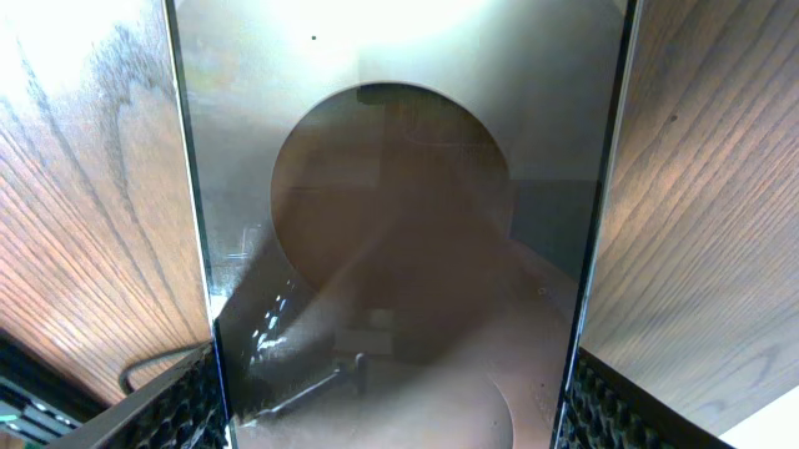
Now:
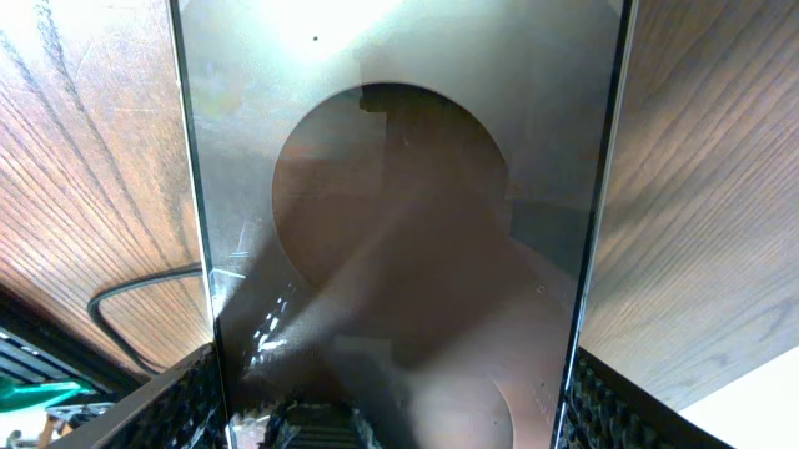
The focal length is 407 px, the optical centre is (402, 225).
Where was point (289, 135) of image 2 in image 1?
moved
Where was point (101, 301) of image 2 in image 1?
[132, 372]
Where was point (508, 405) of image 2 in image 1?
moved
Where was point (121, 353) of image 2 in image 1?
hidden
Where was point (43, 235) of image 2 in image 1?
[88, 318]
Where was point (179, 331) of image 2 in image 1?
hidden
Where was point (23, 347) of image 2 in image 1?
[56, 416]
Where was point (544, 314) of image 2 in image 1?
moved
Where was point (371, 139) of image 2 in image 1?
moved
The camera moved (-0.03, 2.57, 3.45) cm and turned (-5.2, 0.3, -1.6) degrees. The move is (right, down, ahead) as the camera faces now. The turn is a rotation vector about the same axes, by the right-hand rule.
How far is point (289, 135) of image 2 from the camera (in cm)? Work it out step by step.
In image 1: it moved, so can't triangulate
Depth by eye ≈ 7.8 cm
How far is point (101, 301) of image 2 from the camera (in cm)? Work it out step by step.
In image 1: (132, 372)
Lens distortion: small
Without the rotation = (132, 372) rotated by (5.2, -0.3, 1.6) degrees = (133, 325)
Parallax in x = 133 − 101 = 32 px
Pixels from centre = 133 − 402 = -269 px
Depth = (focal length × move right − pixels from centre × move ahead) ÷ parallax = (407 × (-0.03) − (-269) × 3.45) ÷ 32 = (-12.21 − (-928.05)) ÷ 32 = 915.84 ÷ 32 = 28.6 cm
